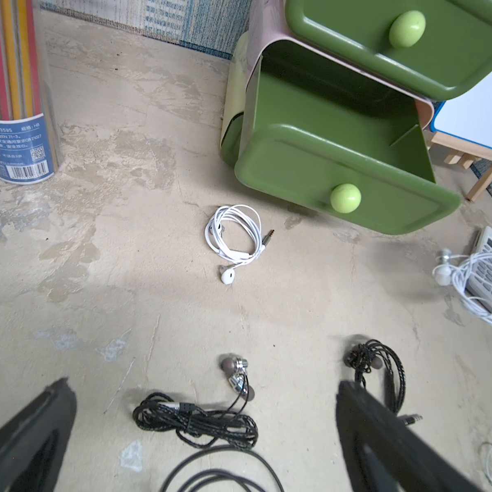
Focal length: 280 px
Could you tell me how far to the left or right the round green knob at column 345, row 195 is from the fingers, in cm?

11.4 cm to the right.

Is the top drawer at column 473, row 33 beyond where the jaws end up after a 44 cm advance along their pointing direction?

No.

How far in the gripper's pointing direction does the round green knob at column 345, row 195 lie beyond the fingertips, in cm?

15.8 cm.

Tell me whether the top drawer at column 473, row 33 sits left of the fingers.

No.

